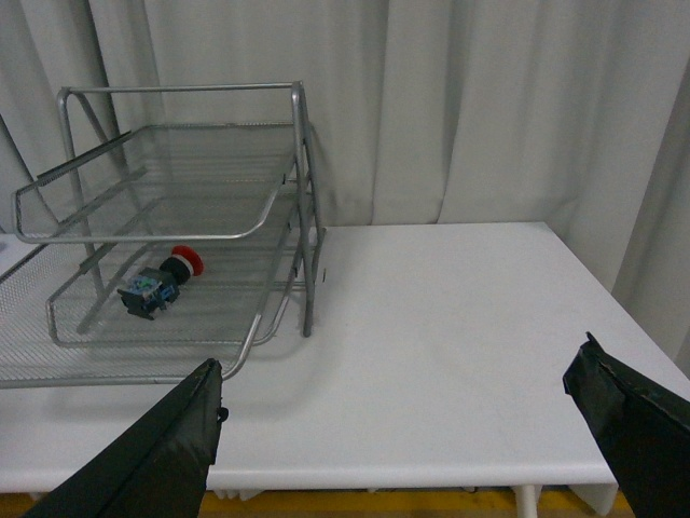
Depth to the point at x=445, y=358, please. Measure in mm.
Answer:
474 mm
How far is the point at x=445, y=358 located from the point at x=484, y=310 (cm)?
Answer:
10.7 cm
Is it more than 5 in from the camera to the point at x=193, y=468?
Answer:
nope
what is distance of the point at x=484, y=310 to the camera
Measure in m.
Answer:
0.545 m
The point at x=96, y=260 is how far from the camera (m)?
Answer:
0.521 m
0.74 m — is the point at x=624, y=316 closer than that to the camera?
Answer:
yep
